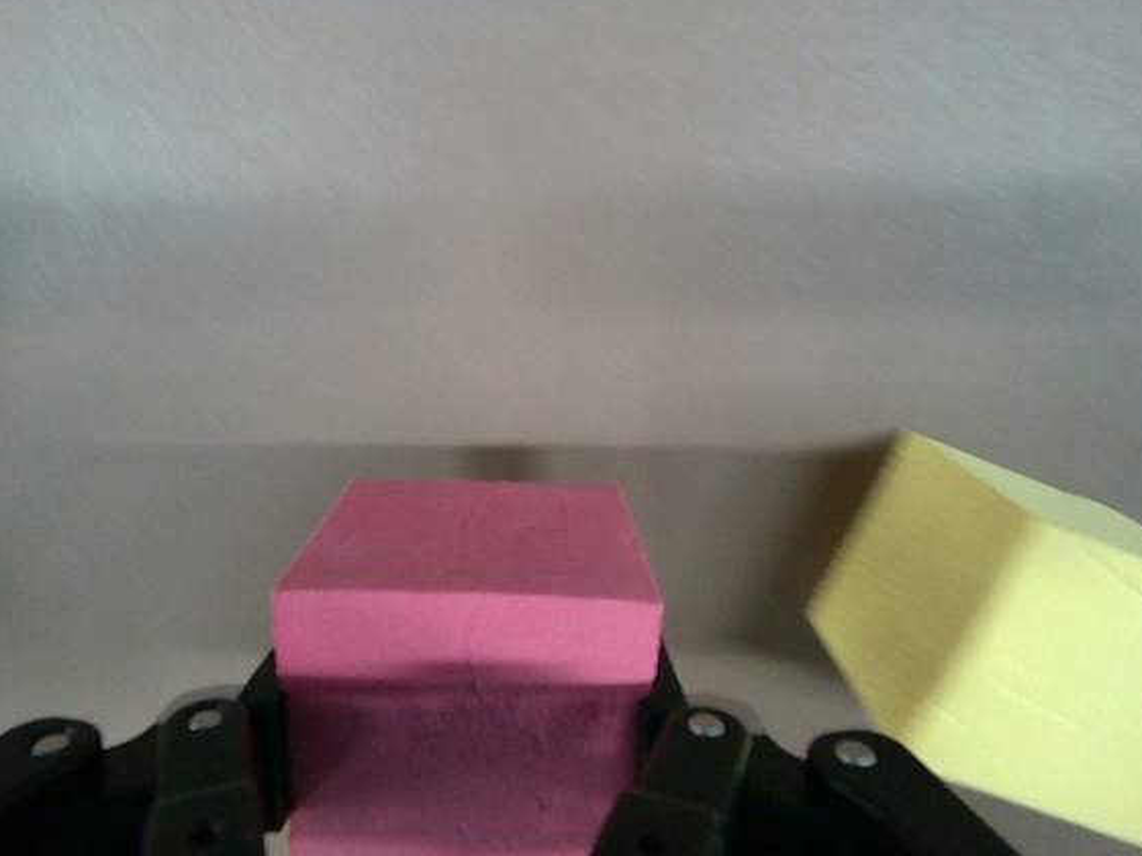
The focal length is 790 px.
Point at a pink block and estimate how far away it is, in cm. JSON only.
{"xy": [466, 626], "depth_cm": 12.2}
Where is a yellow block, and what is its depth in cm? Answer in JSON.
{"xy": [993, 609], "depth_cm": 15.9}
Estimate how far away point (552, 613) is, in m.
0.121
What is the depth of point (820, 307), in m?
0.205
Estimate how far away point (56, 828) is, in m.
0.101
